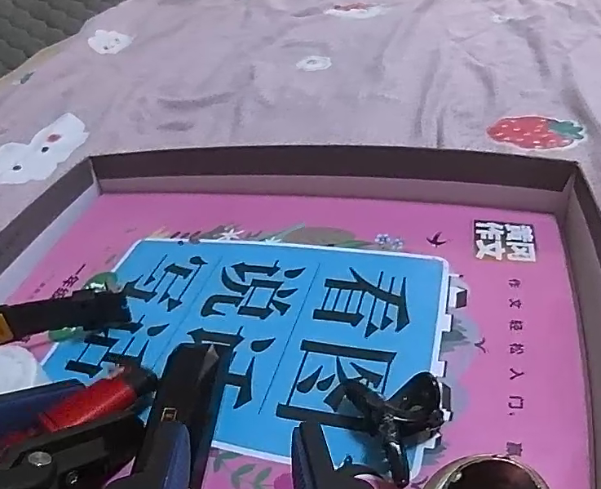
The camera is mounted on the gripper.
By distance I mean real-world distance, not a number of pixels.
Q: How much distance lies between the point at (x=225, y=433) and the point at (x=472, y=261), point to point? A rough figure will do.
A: 13 cm
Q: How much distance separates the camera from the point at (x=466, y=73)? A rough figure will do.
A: 42 cm
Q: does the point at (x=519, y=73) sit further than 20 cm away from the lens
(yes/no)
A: Yes
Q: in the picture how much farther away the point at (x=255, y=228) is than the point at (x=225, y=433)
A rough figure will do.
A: 10 cm
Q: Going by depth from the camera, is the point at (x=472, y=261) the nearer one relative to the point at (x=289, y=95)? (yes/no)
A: Yes
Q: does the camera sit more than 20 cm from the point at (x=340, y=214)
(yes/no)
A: Yes
